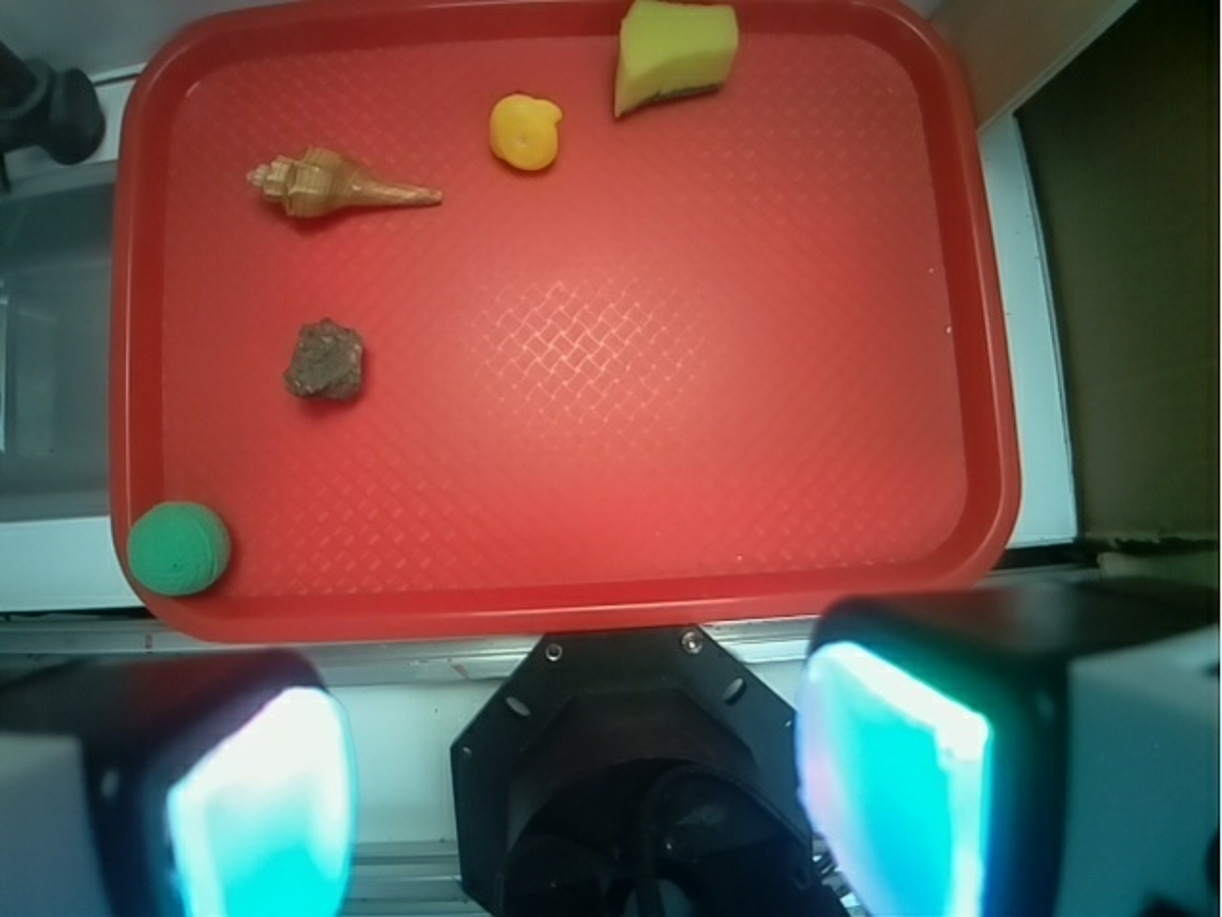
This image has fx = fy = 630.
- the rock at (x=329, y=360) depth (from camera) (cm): 27
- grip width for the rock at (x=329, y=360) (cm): 3
